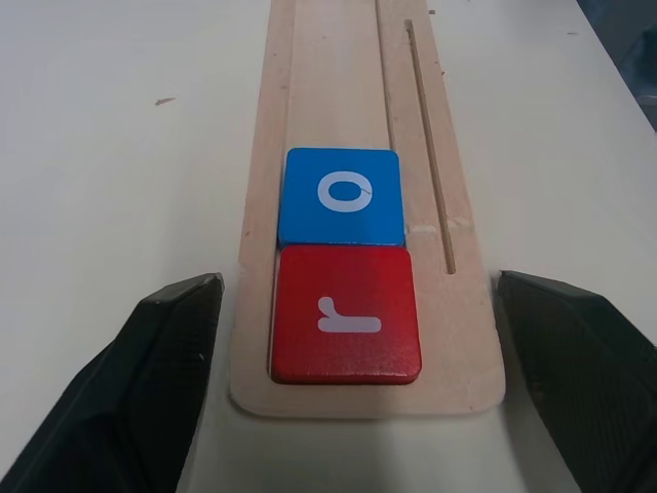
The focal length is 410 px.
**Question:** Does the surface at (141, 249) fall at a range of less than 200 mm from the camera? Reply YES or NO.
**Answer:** YES

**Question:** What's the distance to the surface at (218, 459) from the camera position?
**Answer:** roughly 78 mm

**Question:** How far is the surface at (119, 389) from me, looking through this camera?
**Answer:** roughly 60 mm

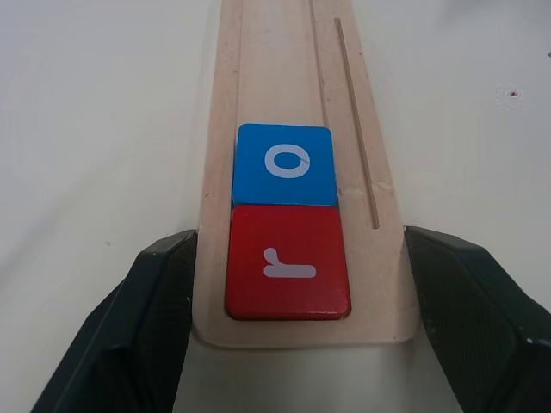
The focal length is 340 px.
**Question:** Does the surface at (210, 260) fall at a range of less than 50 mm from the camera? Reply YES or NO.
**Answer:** NO

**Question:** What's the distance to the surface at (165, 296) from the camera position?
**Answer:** roughly 73 mm

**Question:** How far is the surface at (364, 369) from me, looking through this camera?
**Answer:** roughly 92 mm

